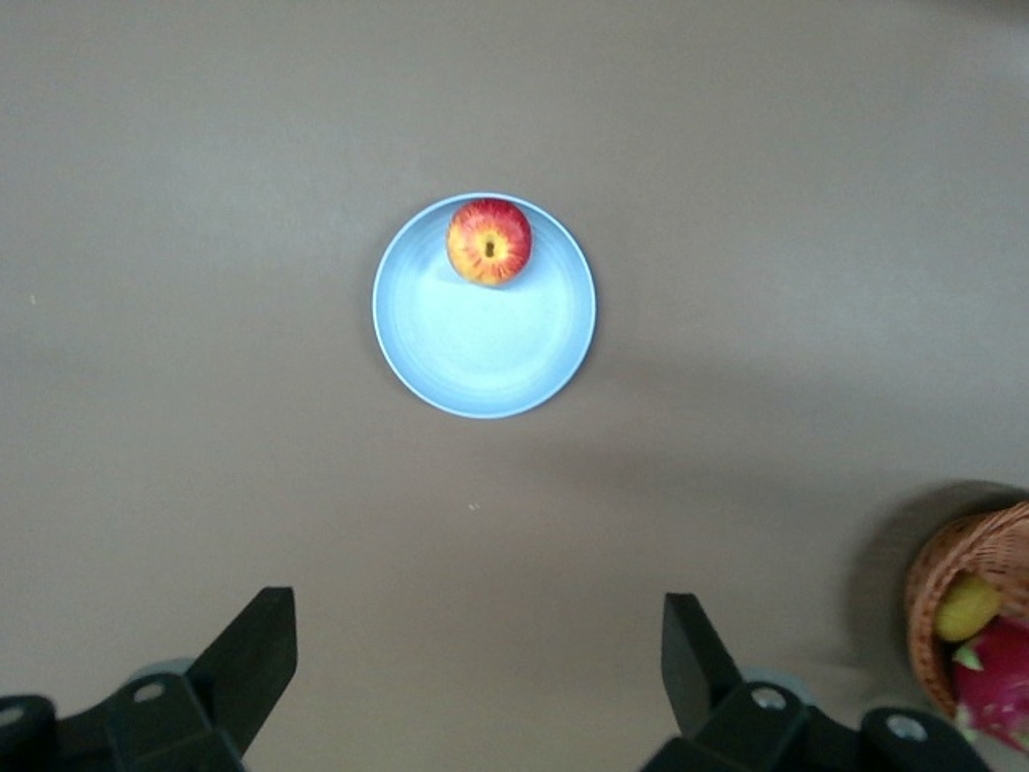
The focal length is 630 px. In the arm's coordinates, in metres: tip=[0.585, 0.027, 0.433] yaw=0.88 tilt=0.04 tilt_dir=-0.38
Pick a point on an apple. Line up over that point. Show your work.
Apple: at (491, 242)
Where the gripper would land: (502, 402)
Gap right in the picture ≈ -0.005 m
Gap up in the picture ≈ 0.141 m
Picture right, in the arm's axes = (cos(yaw), sin(yaw)) = (cos(0.88), sin(0.88)) = (0.637, 0.771)
Picture up, in the arm's axes = (-sin(yaw), cos(yaw)) = (-0.771, 0.637)
Move = gap right × picture right + gap up × picture up = -0.005 × (0.637, 0.771) + 0.141 × (-0.771, 0.637) = (-0.112, 0.086) m
Target = tip + move = (0.585, 0.027) + (-0.112, 0.086) = (0.473, 0.113) m
Distance to move = √((-0.112)² + 0.086²) = 0.141 m
Already lined up (within 0.02 m)? 0.141 ≥ 0.02, so no
